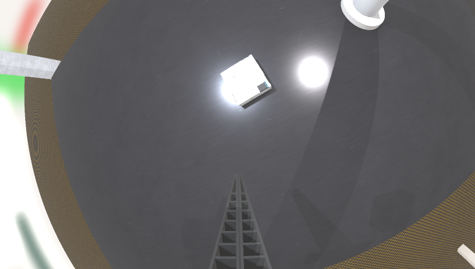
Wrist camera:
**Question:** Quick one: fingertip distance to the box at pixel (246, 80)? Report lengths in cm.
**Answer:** 17.8 centimetres

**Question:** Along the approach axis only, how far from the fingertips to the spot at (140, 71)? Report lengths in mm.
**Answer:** 261 millimetres

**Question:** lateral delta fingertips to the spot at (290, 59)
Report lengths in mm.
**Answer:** Right by 92 millimetres

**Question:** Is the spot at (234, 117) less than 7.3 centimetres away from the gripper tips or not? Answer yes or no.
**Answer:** No

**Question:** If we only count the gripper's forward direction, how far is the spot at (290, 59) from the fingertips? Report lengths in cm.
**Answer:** 18.5 centimetres

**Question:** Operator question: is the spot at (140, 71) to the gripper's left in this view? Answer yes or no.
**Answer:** Yes

